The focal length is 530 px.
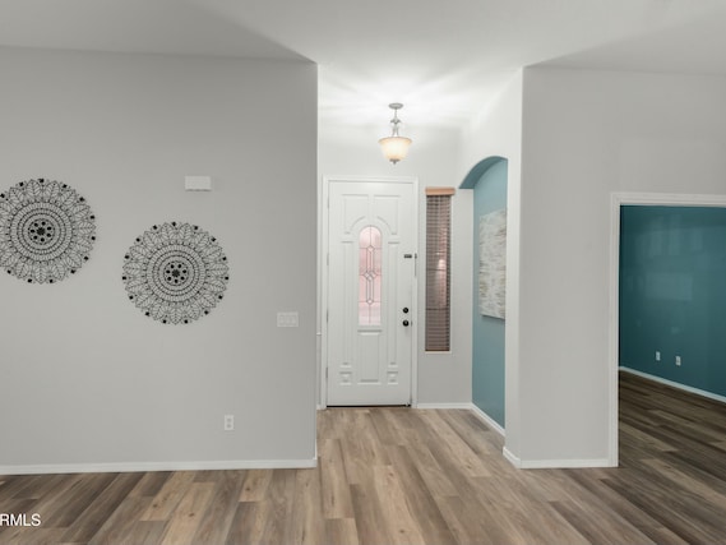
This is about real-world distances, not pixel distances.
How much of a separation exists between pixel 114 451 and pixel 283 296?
5.27 feet

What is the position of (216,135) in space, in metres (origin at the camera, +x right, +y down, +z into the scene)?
(-1.06, -0.99, 3.81)

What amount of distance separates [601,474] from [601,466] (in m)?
0.15

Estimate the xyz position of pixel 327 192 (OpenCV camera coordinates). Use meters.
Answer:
(-0.37, -0.84, 5.48)

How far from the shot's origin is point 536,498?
331 cm

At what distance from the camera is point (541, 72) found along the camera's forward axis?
391 centimetres

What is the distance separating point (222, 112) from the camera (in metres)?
3.81

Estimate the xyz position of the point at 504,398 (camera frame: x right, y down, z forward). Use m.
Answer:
(1.24, 1.10, 4.62)

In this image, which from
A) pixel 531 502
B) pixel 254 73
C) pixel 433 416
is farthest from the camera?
pixel 433 416

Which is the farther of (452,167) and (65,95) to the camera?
(452,167)

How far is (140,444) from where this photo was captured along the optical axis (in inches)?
147

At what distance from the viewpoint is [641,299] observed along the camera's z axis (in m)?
7.42

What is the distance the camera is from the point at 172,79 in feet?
12.4

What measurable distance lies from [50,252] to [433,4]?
3.01 metres

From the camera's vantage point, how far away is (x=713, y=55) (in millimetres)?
3652

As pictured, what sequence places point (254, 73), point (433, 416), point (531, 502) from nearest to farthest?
point (531, 502) < point (254, 73) < point (433, 416)

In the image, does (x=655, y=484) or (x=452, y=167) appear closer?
(x=655, y=484)

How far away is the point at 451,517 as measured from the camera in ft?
9.91

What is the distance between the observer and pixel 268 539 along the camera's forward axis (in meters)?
2.76

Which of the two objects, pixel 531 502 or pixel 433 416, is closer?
pixel 531 502

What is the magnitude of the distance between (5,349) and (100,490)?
121 centimetres

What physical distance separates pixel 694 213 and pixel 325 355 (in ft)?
15.8

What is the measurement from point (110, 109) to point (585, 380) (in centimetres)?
396
